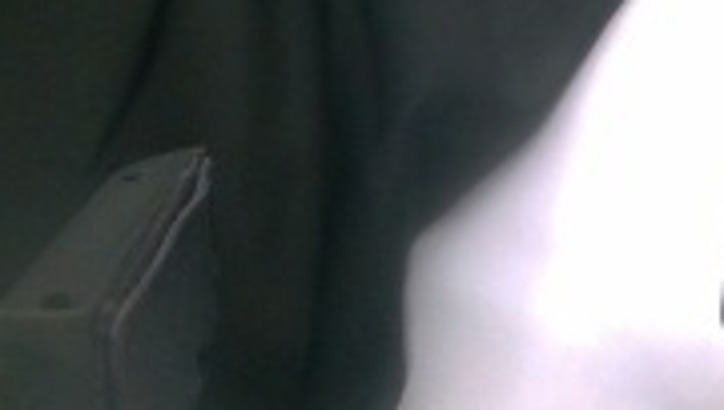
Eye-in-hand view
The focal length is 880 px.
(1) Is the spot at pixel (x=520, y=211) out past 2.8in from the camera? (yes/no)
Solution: Yes.
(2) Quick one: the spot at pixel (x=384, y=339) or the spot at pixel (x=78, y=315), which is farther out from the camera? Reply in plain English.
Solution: From the camera's viewpoint, the farther of the spot at pixel (x=78, y=315) and the spot at pixel (x=384, y=339) is the spot at pixel (x=384, y=339).
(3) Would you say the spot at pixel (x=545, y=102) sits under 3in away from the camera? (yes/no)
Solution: No.
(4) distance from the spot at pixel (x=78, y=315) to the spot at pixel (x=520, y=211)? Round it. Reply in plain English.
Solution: The spot at pixel (x=78, y=315) and the spot at pixel (x=520, y=211) are 3in apart.
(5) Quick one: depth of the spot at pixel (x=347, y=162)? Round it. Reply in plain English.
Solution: The spot at pixel (x=347, y=162) is at a depth of 5in.
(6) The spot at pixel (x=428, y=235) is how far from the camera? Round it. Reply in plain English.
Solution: Relative to the camera, the spot at pixel (x=428, y=235) sits at a depth of 5in.
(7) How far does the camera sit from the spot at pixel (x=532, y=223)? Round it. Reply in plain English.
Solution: The distance from the camera to the spot at pixel (x=532, y=223) is 6in.
